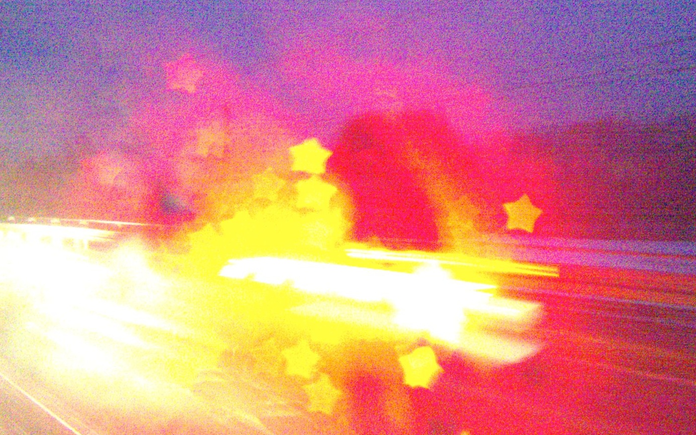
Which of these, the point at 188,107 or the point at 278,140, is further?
the point at 188,107

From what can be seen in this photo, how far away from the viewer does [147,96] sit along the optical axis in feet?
10.1

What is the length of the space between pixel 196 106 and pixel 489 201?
5.59ft

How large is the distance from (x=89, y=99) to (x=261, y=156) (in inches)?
45.7

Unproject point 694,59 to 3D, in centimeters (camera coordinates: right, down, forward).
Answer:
(478, -212, 677)

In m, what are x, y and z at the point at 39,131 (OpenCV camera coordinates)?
(-2.12, -0.58, 3.36)

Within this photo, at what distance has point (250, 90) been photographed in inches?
108

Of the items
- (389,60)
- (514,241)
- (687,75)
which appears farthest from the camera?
(687,75)

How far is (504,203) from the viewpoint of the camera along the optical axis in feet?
7.54

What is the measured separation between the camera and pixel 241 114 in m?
2.87

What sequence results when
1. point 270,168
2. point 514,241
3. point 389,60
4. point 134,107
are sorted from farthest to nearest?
1. point 270,168
2. point 134,107
3. point 514,241
4. point 389,60

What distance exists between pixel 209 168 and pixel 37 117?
1290mm

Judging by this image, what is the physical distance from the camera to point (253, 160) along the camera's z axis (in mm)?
3215

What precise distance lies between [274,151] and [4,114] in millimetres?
1707

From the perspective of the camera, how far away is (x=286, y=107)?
260 centimetres

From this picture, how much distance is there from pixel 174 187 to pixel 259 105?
825 millimetres

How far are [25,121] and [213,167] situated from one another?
1.21 m

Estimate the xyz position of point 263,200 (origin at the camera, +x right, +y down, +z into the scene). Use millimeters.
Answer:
(-570, -112, 3350)

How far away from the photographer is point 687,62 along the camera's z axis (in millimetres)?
6773

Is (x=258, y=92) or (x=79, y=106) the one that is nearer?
(x=258, y=92)

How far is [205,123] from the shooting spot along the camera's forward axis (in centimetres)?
306

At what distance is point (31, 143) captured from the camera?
3.17 metres

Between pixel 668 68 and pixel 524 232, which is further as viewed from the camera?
pixel 668 68
